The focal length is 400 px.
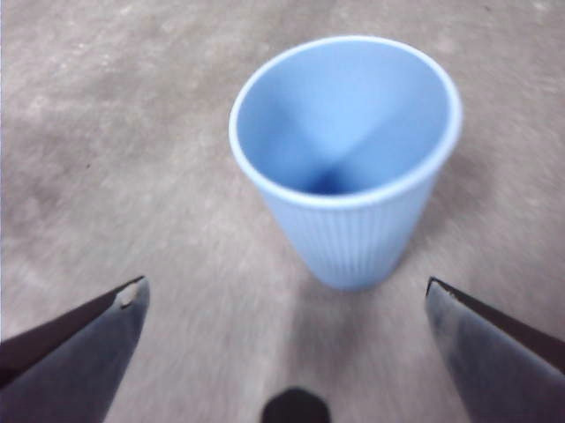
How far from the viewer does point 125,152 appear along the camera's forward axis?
0.981ft

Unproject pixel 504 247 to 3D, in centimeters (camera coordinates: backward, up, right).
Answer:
(-21.6, -2.0, 11.6)

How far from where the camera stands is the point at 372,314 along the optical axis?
20.8cm

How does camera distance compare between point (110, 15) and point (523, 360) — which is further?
point (110, 15)

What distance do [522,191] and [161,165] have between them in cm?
23.5

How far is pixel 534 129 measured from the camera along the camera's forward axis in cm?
25.4

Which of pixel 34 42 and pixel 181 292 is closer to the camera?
pixel 181 292

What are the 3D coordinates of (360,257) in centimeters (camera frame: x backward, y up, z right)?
(-16.9, -2.0, 3.0)

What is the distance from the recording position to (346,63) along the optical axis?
0.169m

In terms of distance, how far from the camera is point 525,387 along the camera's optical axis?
0.287ft

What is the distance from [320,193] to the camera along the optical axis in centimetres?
22.7

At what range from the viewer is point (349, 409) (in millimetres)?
186

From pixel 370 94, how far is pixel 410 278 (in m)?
0.101

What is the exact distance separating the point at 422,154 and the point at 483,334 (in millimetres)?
81

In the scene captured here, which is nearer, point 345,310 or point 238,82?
point 345,310

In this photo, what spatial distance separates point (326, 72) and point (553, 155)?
0.533 feet

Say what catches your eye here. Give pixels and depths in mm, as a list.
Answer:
- cup [349,159]: 210 mm

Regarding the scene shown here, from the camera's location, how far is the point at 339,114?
188 mm
